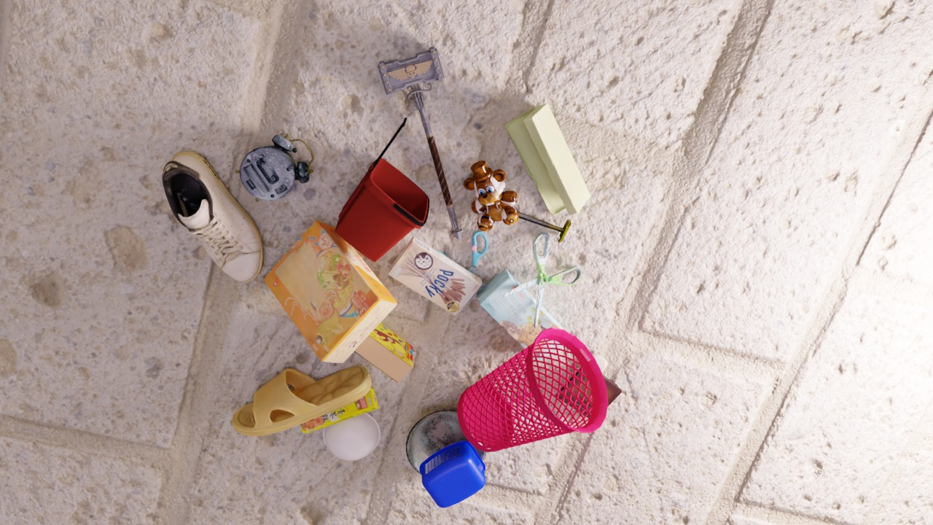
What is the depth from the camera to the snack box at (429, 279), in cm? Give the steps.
Edges: (400, 255), (471, 298)
Real size across the line of sight ≈ 14.8 cm
Size in pixels = sqrt((471 - 400)^2 + (298 - 255)^2) = 83 px
Focal length ≈ 670 px
Depth = focal length * real size / size in pixels = 670 * 14.8 / 83 = 119.5 cm
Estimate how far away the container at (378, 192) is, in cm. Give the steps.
Edges: (406, 118), (372, 261)
Real size across the line of sight ≈ 23.8 cm
Size in pixels = sqrt((406 - 372)^2 + (261 - 118)^2) = 147 px
Depth = focal length * real size / size in pixels = 670 * 23.8 / 147 = 108.5 cm
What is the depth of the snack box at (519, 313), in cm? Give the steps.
Edges: (503, 269), (559, 327)
Real size across the line of sight ≈ 14.8 cm
Size in pixels = sqrt((559 - 503)^2 + (327 - 269)^2) = 81 px
Depth = focal length * real size / size in pixels = 670 * 14.8 / 81 = 122.4 cm
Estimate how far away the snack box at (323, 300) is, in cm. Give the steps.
Edges: (283, 256), (368, 337)
Real size across the line of sight ≈ 19.7 cm
Size in pixels = sqrt((368 - 283)^2 + (337 - 256)^2) = 117 px
Depth = focal length * real size / size in pixels = 670 * 19.7 / 117 = 112.8 cm
